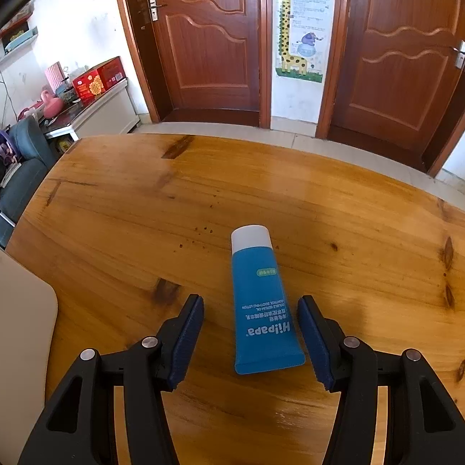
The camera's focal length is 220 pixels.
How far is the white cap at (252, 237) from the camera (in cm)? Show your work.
Physical span ≈ 2.2 cm
Endpoints: (231, 241), (269, 235)
Span in pixels = √((269 − 231)² + (241 − 235)²) = 38 px
Distance = focal length × physical span ÷ span in pixels = 220 × 2.2 ÷ 38 = 12.7 cm
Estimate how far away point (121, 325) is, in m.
0.121
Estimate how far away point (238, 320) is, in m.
0.109
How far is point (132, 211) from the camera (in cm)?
16.3
